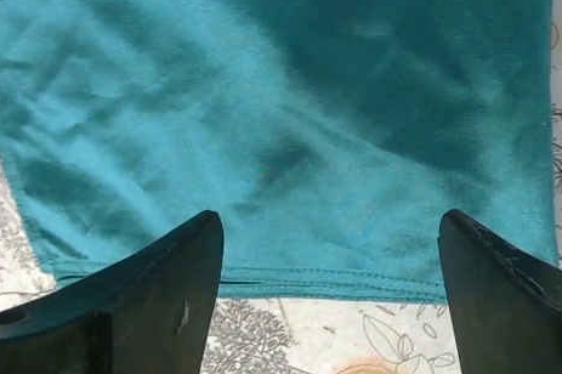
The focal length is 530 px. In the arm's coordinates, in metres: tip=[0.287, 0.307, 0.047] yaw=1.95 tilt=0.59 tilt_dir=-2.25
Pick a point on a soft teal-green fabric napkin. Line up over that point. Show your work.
Soft teal-green fabric napkin: at (250, 30)
Where the gripper would land: (367, 170)
Offset right in the image ≈ -0.042 m
Offset up in the image ≈ 0.047 m
Image right, in the arm's axes = (cos(yaw), sin(yaw)) = (cos(1.95), sin(1.95)) = (-0.370, 0.929)
Image up, in the arm's axes = (-sin(yaw), cos(yaw)) = (-0.929, -0.370)
Move = offset right * image right + offset up * image up = -0.042 * (-0.370, 0.929) + 0.047 * (-0.929, -0.370) = (-0.028, -0.056) m
Goal = tip + move = (0.287, 0.307) + (-0.028, -0.056) = (0.259, 0.251) m
Distance to move = sqrt((-0.028)^2 + (-0.056)^2) = 0.063 m
Already lined up (within 0.02 m)? 0.063 >= 0.02, so no
